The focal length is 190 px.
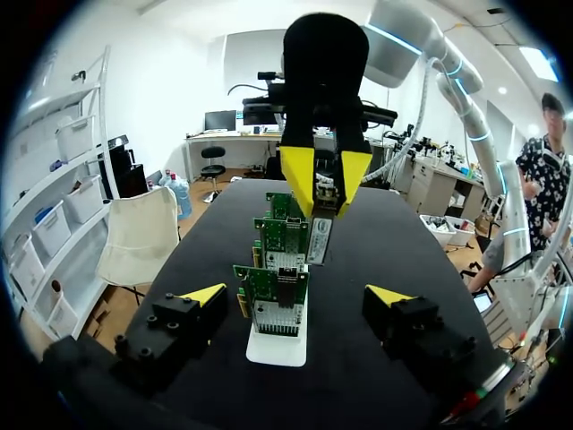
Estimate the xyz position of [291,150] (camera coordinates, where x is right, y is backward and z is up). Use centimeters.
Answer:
(-0.2, -11.2, 4.2)

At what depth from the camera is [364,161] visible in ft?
0.362

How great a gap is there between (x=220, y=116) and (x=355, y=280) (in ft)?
10.822

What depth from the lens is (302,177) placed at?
106 millimetres

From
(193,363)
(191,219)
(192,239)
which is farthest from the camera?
(191,219)

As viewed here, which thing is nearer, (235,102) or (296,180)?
(296,180)

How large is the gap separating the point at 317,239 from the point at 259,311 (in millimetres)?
110

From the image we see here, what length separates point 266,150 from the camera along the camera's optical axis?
9.554 ft

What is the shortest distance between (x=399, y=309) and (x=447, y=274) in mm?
424

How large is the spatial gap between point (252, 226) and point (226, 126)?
2977mm

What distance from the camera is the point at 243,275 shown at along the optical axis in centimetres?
15.6

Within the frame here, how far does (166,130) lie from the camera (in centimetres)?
188.1

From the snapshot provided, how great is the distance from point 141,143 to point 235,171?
1.732 metres

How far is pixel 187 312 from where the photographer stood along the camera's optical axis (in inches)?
2.27

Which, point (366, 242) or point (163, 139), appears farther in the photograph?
point (163, 139)

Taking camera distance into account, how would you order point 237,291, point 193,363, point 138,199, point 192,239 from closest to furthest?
point 193,363, point 237,291, point 192,239, point 138,199

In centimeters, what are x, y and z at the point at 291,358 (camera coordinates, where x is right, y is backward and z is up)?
(-0.5, -20.2, -18.7)

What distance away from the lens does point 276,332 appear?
0.652 feet

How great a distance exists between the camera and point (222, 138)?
2300mm

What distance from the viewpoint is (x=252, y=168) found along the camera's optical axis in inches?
121.68

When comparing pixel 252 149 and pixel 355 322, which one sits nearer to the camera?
pixel 355 322

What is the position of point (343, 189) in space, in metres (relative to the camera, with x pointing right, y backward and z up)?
(0.028, -0.105, 0.017)

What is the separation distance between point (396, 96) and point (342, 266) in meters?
3.244
